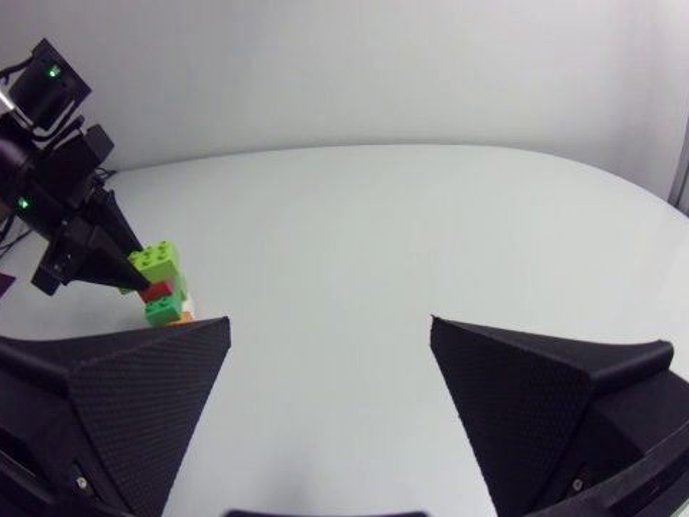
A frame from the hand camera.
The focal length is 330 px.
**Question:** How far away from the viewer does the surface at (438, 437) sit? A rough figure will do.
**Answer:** 8 in

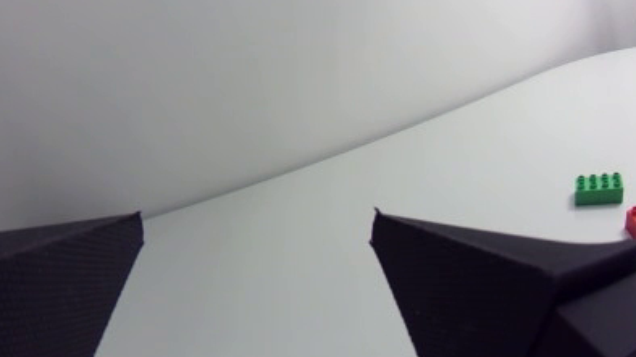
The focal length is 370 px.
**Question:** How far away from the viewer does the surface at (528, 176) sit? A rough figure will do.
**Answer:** 17 in

